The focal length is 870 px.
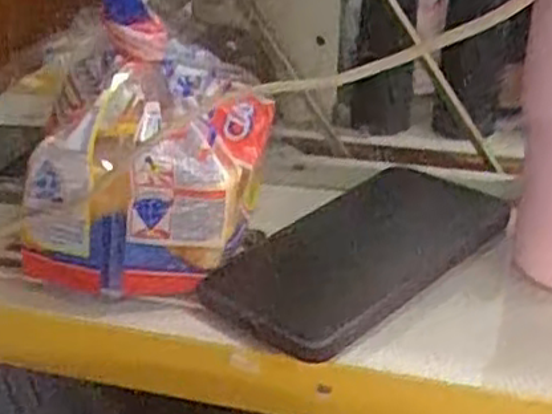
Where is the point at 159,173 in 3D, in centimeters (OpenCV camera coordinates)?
(-5.1, -1.5, 38.2)

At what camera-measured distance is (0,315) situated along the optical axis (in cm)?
41.1

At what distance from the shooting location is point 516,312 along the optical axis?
429mm

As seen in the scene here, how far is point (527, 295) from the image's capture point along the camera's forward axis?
42.7cm

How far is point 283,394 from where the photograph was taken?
15.45 inches

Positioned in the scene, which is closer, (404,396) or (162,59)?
(404,396)

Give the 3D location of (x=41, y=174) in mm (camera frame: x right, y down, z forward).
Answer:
(-107, -15, 394)

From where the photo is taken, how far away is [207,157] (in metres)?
0.39

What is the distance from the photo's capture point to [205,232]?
0.40 m

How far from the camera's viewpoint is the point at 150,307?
0.41m

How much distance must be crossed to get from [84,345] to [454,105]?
0.27m

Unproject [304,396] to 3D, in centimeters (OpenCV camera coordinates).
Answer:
(1.2, 8.4, 38.9)

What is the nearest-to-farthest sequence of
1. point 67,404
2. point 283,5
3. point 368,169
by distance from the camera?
point 368,169, point 283,5, point 67,404

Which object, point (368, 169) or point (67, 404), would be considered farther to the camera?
point (67, 404)

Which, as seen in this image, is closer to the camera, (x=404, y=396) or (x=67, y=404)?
(x=404, y=396)

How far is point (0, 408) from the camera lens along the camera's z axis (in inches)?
30.25

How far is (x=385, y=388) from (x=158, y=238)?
0.12 metres

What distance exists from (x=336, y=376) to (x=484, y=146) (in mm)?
234

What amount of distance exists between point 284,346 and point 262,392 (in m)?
0.03

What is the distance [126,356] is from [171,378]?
2.3 centimetres

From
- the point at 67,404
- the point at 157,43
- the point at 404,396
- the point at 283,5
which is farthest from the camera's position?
the point at 67,404

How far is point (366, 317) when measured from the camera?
0.39m

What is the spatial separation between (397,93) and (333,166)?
0.345 ft
